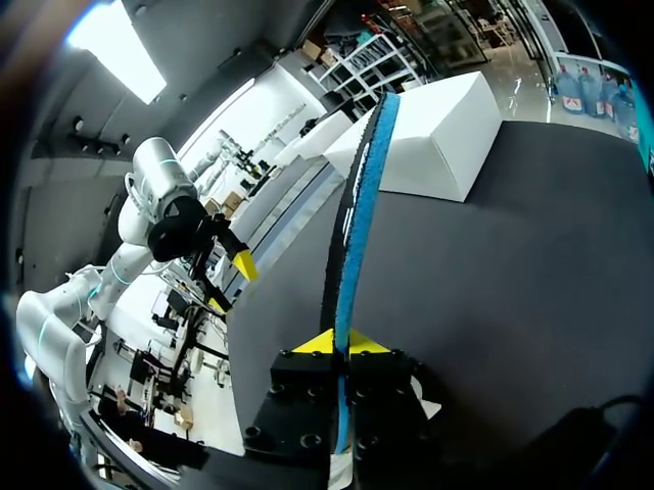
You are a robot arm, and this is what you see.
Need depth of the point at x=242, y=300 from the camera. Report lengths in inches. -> 29 in
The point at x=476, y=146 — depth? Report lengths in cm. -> 30 cm
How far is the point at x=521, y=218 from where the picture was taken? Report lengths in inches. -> 9 in
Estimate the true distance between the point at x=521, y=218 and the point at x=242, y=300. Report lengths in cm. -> 85 cm
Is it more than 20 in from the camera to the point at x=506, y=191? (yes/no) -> No
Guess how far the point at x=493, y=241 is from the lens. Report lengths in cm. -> 25 cm
